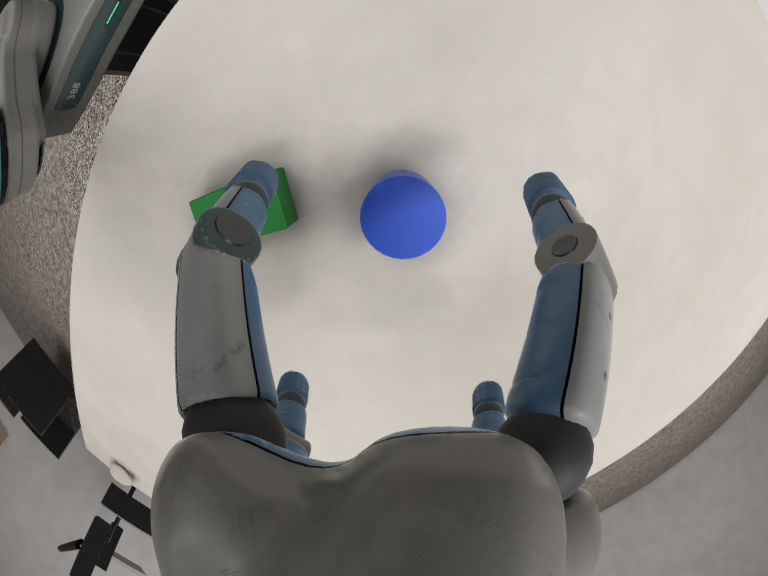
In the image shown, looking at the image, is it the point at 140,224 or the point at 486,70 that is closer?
the point at 486,70

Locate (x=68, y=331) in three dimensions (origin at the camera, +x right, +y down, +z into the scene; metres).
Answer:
(-2.760, 0.380, 1.481)

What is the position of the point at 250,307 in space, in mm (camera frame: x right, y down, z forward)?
(-31, 5, 64)

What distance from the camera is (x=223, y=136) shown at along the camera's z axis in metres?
0.215

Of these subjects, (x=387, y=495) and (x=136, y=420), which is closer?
(x=387, y=495)

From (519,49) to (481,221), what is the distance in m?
0.161

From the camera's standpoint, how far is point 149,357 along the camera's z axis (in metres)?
0.358

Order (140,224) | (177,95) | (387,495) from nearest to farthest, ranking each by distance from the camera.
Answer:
(387,495), (177,95), (140,224)

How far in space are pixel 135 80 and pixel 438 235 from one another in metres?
0.357

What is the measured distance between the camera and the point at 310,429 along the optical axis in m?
0.397

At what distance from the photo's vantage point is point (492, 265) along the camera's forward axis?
0.865 ft

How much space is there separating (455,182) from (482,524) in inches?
9.52

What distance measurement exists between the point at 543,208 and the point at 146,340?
498 mm

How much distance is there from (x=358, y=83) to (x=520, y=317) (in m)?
0.272

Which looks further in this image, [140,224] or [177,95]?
[140,224]

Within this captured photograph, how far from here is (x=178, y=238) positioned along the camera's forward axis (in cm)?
26.3

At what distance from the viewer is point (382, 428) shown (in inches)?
15.16

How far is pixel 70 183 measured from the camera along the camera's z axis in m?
0.915

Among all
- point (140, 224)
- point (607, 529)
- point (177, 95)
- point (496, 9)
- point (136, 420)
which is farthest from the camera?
point (607, 529)

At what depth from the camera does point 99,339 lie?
1.171 ft

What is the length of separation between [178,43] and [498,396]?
1.345 ft

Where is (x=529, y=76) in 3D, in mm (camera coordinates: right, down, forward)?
(122, -177, 180)

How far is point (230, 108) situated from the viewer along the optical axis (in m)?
0.203
